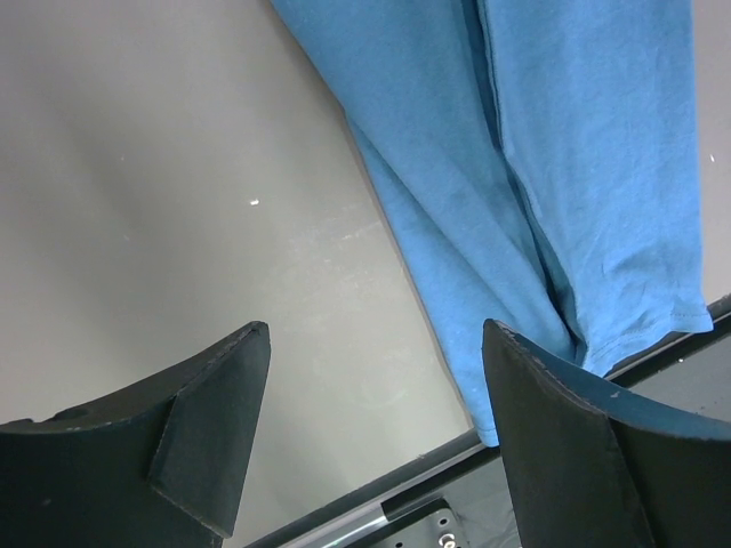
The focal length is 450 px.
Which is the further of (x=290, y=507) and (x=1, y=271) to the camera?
(x=290, y=507)

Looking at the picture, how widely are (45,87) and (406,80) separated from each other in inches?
6.64

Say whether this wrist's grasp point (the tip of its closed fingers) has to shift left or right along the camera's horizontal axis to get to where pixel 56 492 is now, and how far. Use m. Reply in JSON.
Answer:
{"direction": "left", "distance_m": 0.041}

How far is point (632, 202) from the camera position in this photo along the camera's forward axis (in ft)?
0.966

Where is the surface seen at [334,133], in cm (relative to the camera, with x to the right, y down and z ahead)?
(-2.0, -7.5, 23.7)

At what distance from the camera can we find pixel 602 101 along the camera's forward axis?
0.862 ft

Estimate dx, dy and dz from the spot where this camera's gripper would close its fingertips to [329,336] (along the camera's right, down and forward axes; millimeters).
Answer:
(-27, 20, 133)

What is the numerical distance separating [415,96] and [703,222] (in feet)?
0.788

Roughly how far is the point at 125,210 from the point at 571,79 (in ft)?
0.834

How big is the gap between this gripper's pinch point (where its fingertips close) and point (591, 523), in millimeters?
86

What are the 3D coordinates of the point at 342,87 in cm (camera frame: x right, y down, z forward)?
(-1.5, -9.4, 22.4)

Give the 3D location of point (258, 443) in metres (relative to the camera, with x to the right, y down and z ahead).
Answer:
(-0.076, 0.114, 0.301)

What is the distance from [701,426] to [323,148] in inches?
8.24

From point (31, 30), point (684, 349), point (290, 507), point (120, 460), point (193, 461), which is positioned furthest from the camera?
point (684, 349)

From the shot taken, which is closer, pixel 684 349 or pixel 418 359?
pixel 418 359

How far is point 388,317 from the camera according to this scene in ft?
0.944

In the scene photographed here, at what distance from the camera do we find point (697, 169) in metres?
0.295

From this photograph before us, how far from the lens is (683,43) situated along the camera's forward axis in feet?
0.849

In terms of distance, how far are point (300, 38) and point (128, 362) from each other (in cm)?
20.2

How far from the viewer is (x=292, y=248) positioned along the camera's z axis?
255 mm

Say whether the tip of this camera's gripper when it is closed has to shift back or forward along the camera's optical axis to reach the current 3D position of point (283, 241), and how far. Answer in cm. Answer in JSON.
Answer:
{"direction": "forward", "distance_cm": 10.3}

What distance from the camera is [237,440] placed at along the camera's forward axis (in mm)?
116

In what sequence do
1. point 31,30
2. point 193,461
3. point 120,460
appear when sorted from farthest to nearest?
point 31,30, point 193,461, point 120,460

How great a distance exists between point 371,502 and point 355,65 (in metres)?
0.311

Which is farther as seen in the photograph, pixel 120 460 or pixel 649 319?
pixel 649 319

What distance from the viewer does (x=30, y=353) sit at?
24.2 centimetres

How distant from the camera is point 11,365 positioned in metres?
0.242
